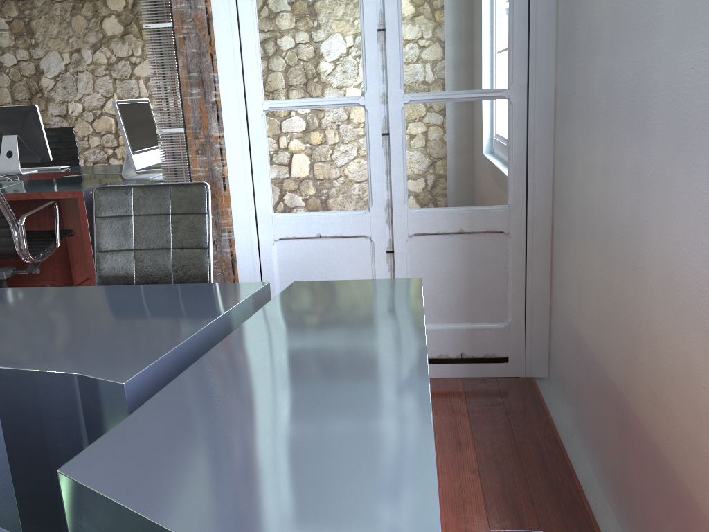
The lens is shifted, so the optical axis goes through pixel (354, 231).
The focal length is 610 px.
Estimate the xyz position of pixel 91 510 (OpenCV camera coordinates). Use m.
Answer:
(-0.39, 0.42, 0.92)

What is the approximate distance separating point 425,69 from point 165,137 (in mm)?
1062

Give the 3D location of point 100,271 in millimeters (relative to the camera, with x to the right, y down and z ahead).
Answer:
(-909, 144, 2196)

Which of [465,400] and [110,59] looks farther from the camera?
[110,59]

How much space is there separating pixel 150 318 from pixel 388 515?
0.98m

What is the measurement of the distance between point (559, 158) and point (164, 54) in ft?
5.18

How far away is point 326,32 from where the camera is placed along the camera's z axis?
2.33m

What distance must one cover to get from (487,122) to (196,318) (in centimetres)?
136

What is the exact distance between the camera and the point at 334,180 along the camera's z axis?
2.46 meters

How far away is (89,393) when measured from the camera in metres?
1.29

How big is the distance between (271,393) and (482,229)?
1.47 metres

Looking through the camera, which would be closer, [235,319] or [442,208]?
[235,319]

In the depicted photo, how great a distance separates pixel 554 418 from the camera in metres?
2.27

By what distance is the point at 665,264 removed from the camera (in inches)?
53.1

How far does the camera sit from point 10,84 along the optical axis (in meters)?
5.50

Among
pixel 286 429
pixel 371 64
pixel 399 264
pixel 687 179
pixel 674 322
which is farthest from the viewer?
pixel 399 264

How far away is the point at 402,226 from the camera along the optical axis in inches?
97.0

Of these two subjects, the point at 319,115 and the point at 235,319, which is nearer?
the point at 235,319

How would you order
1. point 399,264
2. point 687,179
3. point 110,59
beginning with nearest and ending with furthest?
point 687,179 < point 399,264 < point 110,59

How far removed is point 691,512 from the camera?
126 centimetres

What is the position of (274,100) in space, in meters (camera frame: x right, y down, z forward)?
(-0.31, -0.52, 2.40)

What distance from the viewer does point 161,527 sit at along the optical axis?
819mm

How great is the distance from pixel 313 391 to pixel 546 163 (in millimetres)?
1553
